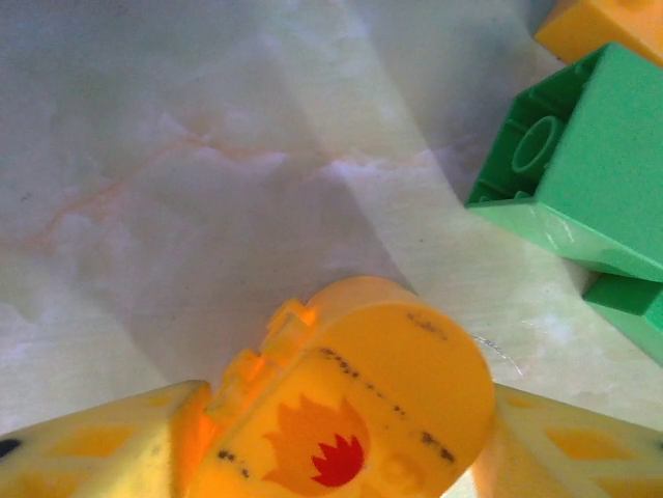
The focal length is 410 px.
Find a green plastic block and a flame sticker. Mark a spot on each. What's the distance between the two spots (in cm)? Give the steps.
Green plastic block: at (627, 301), depth ≈ 9.3 cm
Flame sticker: at (321, 441), depth ≈ 6.6 cm
Gap in the image plane ≈ 7.3 cm
Depth gap = 9.3 - 6.6 = 2.7 cm
Straight-line distance = sqrt(gap in the image plane^2 + depth gap^2) = sqrt(7.3^2 + 2.7^2) = 7.8 cm
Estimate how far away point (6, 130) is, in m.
0.09
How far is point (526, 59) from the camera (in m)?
0.10
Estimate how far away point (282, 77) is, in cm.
9.7
